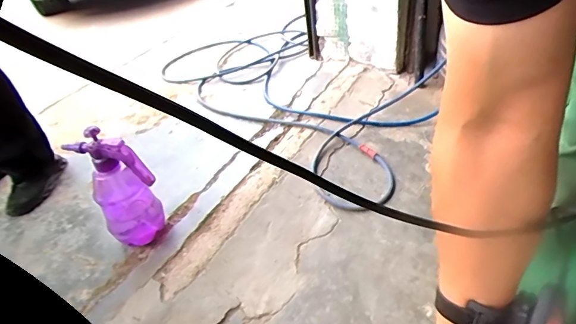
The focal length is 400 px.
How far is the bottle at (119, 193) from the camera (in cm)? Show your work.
Opposite edges: (87, 127), (152, 240)
True span ≈ 28.7 cm
Span in pixels = √((152 − 87)² + (240 − 127)²) = 130 px
Depth = focal length × true span ÷ span in pixels = 400 × 28.7 ÷ 130 = 88.3 cm
